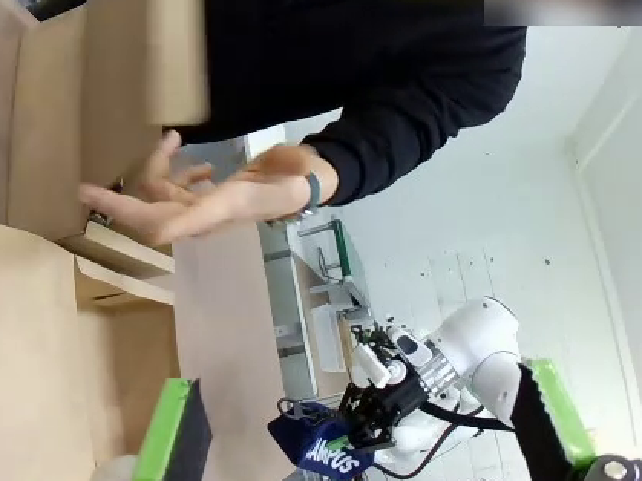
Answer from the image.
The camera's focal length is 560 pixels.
**For the spot at [523, 221] and the spot at [627, 288], whose distance to the camera is larger?**
The spot at [523, 221]

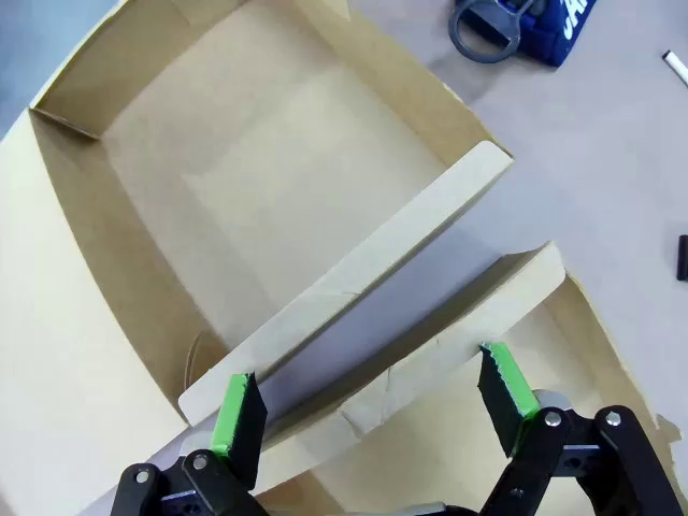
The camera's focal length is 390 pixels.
**For the spot at [513, 406] and the spot at [553, 142], whose distance to the camera is larger?**
The spot at [553, 142]

